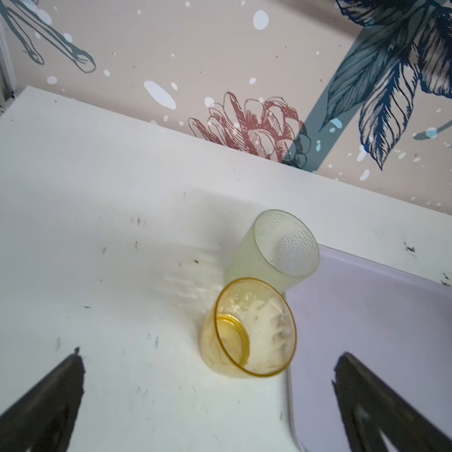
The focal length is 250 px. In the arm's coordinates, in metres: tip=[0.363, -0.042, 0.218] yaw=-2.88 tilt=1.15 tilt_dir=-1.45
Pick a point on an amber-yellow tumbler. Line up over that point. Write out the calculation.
Amber-yellow tumbler: at (248, 329)
Where the gripper would land: (141, 410)
Offset right in the picture ≈ 0.114 m
Offset up in the picture ≈ 0.077 m
Picture right, in the arm's axes = (cos(yaw), sin(yaw)) = (cos(-2.88), sin(-2.88)) = (-0.966, -0.259)
Picture up, in the arm's axes = (-sin(yaw), cos(yaw)) = (0.259, -0.966)
Move = offset right · picture right + offset up · picture up = 0.114 · (-0.966, -0.259) + 0.077 · (0.259, -0.966) = (-0.090, -0.104) m
New position = tip + move = (0.363, -0.042) + (-0.090, -0.104) = (0.273, -0.146) m
Length of the move = √((-0.090)² + (-0.104)²) = 0.138 m
Lined up already (within 0.02 m)? 0.138 ≥ 0.02, so no
